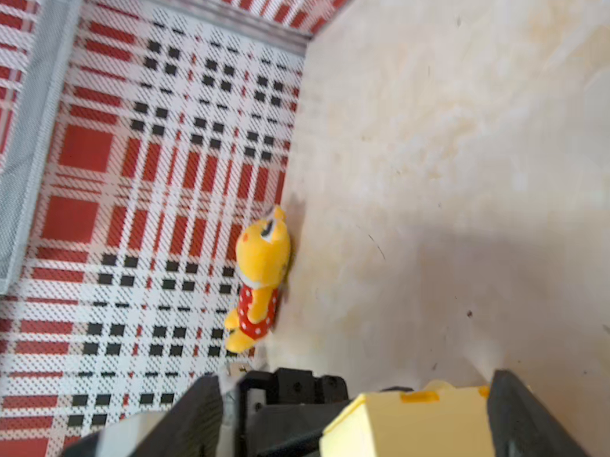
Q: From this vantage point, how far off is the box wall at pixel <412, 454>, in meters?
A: approximately 0.156 meters
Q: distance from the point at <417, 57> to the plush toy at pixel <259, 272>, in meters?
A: approximately 0.377 meters
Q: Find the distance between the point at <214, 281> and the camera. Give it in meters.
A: approximately 0.805 meters
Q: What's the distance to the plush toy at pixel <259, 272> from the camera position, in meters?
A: approximately 0.616 meters
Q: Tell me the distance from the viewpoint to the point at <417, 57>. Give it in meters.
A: approximately 0.370 meters
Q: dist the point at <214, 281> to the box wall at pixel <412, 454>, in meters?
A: approximately 0.683 meters
